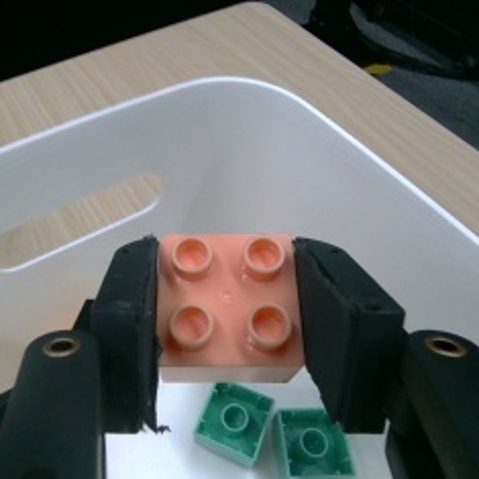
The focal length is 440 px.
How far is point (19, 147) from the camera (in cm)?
15.4
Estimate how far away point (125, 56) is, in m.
0.444
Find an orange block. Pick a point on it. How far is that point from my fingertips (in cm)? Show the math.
Where the fingertips would meet: pixel (221, 269), depth ≈ 11.2 cm
Orange block: pixel (227, 290), depth ≈ 10.1 cm
Forward = object depth - fingertip depth = 10.1 - 11.2 = -1.1 cm
Right of the fingertips ≈ 0.0 cm
Down from the fingertips ≈ 0.4 cm
Distance = sqrt(forward^2 + right^2 + down^2) = sqrt((-1.1)^2 + 0.0^2 + 0.4^2) = 1.2 cm
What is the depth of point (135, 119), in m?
0.171
